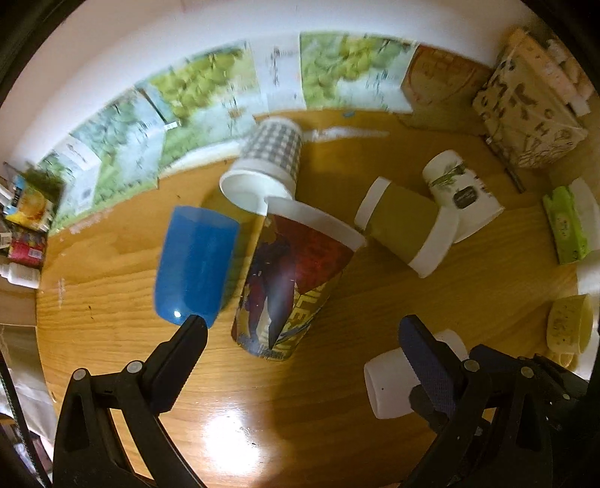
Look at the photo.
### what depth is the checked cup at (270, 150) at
7.4 inches

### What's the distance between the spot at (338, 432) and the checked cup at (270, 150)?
11.4 inches

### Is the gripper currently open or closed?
It is open.

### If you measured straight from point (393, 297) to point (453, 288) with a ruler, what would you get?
3.0 inches

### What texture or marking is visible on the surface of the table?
A wood grain.

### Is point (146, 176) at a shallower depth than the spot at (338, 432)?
no

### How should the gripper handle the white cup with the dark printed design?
Grasp it gently around its sides so that its wall is not crushed.

